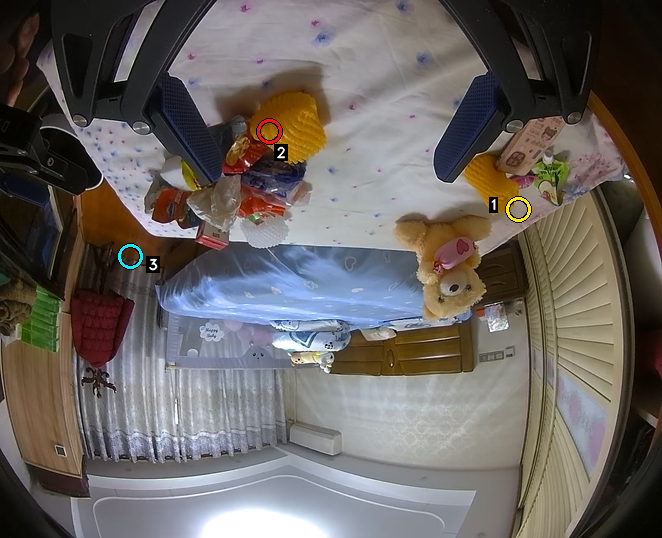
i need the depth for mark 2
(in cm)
21.1 centimetres.

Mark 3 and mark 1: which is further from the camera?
Mark 3.

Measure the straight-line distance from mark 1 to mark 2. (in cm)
44.6 centimetres.

